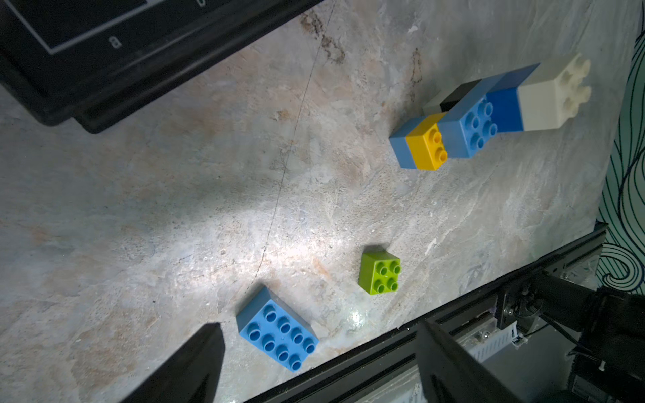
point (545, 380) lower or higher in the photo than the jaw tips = Lower.
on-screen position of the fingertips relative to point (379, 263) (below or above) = Below.
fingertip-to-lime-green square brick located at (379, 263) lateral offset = 0.056 metres right.
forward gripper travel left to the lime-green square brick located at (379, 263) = 0.098 metres.
